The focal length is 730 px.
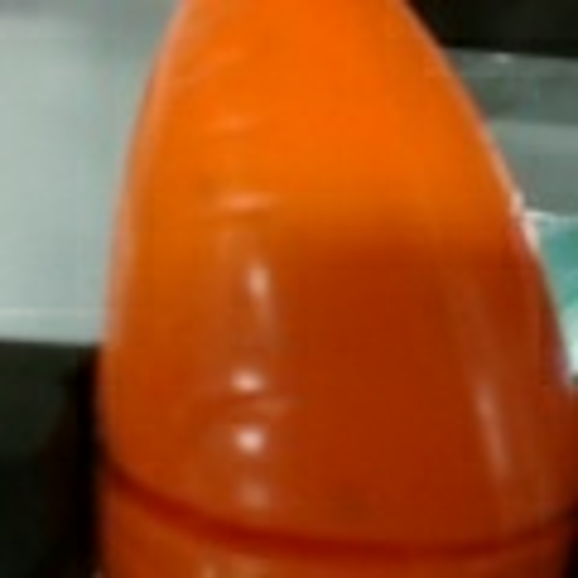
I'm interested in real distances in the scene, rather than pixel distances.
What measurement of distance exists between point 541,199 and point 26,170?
178mm

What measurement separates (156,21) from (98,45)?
2.2 cm

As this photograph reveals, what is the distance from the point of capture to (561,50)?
8.53 inches

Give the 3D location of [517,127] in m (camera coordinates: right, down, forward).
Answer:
(0.064, -0.057, 0.228)

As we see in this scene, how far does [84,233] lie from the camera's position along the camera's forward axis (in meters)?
0.268

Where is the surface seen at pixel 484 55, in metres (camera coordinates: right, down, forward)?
(0.050, -0.076, 0.217)

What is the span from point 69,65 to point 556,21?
159mm

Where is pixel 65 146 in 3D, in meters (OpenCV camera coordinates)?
(-0.088, -0.058, 0.261)

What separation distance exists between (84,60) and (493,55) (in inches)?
5.40

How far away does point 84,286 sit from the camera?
10.71 inches

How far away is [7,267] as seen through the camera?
27.2 cm

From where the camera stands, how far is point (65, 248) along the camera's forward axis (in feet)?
0.885

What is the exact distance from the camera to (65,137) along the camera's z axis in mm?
260

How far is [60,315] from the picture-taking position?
0.900 feet

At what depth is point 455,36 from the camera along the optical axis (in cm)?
21.4

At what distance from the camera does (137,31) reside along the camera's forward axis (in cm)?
25.2

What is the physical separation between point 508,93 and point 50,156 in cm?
15.7

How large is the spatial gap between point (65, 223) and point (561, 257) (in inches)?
6.77
